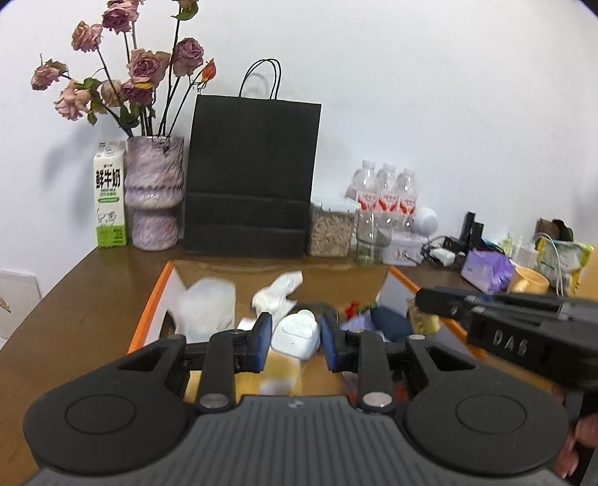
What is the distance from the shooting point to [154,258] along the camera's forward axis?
0.512 metres

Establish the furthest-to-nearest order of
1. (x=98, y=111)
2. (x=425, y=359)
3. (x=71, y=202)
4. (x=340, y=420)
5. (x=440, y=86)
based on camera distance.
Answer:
(x=440, y=86)
(x=71, y=202)
(x=98, y=111)
(x=425, y=359)
(x=340, y=420)

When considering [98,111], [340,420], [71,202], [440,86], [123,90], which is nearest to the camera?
[340,420]

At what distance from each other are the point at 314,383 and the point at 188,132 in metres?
0.570

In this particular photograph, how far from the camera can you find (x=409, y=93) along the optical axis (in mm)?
618

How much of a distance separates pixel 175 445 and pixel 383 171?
716mm

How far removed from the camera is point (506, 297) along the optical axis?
158 millimetres

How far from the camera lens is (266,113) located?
49.7cm

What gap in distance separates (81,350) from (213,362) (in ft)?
0.989

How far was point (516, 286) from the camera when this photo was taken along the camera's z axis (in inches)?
16.92

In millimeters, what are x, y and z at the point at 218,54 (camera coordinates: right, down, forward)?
(-182, -453, 511)

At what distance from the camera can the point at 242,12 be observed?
477 millimetres

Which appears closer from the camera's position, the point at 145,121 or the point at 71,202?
the point at 145,121

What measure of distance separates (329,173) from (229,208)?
26.8 centimetres

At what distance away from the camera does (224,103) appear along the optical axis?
0.479 meters

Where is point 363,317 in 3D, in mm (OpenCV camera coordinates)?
(83, 85, 337)

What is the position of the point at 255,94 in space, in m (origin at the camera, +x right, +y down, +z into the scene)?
(-0.095, -0.357, 0.567)

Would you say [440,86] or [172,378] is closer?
[172,378]

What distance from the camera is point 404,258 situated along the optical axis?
2.073 feet

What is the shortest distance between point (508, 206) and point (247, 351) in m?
1.094

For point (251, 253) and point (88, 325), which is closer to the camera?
point (88, 325)

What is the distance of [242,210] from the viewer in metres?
0.549

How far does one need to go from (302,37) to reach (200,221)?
49.7cm
